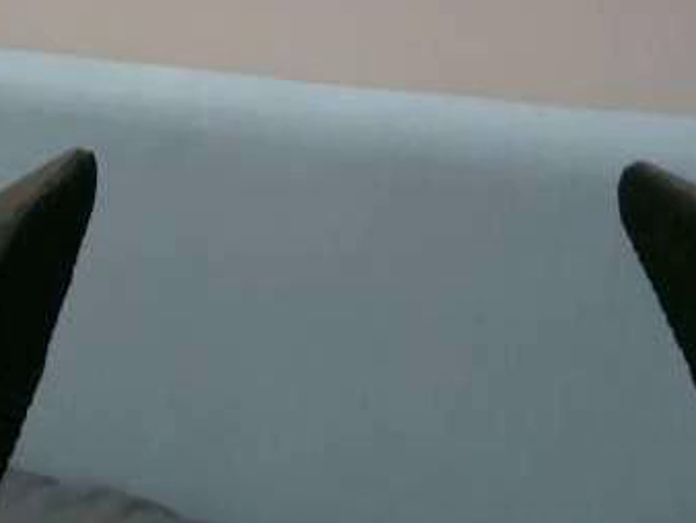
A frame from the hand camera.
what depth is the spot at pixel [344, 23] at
73.1 cm.

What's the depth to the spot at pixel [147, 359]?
76.0 cm.

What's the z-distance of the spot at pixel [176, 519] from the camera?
72.8 cm.

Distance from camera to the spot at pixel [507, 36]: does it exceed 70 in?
Nope.

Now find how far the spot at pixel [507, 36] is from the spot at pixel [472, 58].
3.9 cm.

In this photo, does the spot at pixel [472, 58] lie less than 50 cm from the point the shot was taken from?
Nope.

